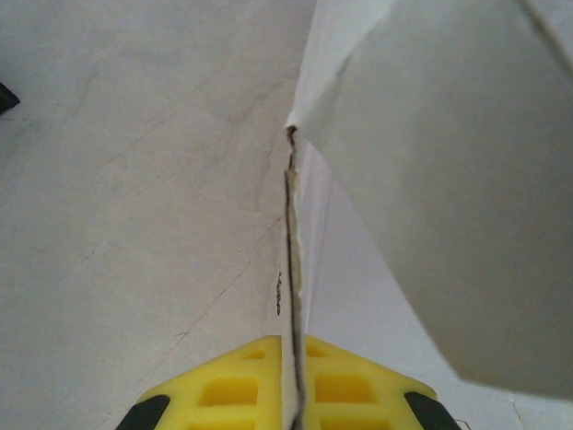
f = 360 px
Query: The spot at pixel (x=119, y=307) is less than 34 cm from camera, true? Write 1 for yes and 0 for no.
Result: 1
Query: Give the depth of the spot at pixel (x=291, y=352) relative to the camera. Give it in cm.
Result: 7.8 cm.
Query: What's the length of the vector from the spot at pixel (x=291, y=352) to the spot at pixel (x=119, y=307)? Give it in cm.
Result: Just about 18.3 cm.
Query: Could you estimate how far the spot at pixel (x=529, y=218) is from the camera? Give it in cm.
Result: It's 27.1 cm away.
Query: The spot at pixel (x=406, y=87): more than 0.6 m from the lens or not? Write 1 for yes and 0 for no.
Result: 0
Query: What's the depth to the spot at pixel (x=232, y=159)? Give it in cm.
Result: Approximately 26.2 cm.
